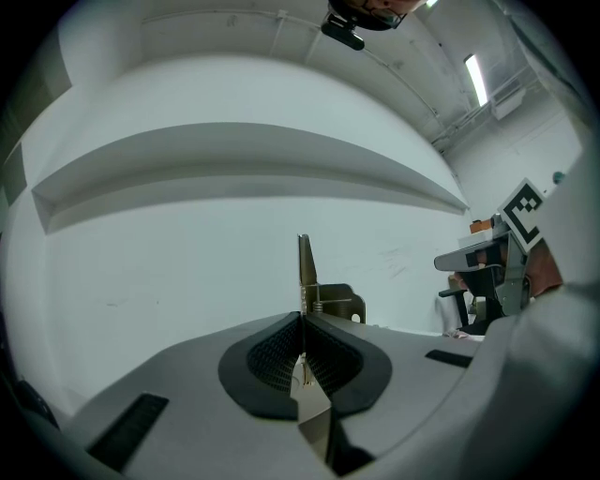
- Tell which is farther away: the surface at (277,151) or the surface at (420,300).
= surface at (420,300)
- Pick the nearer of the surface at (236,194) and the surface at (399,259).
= surface at (236,194)
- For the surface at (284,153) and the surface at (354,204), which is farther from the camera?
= surface at (354,204)
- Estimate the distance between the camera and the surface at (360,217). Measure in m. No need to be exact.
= 0.57
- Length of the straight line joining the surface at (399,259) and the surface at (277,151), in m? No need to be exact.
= 0.71
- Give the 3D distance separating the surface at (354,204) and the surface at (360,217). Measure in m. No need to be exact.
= 0.06
